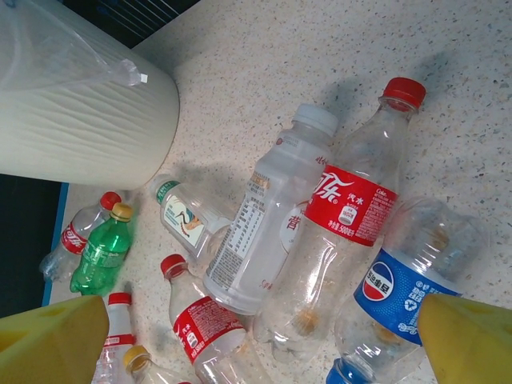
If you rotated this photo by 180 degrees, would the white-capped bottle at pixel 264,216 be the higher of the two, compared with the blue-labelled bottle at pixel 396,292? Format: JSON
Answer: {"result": "no"}
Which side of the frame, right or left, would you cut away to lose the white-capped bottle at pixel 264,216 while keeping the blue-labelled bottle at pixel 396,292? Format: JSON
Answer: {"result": "left"}
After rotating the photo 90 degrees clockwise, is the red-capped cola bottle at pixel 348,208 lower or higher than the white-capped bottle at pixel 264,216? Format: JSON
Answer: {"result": "lower"}
